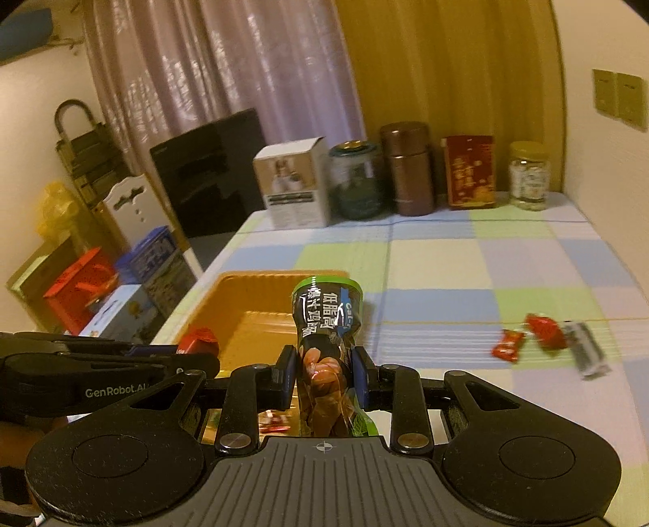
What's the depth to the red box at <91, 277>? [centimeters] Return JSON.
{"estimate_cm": 94.6}

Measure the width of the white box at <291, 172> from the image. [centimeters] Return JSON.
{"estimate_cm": 15.2}

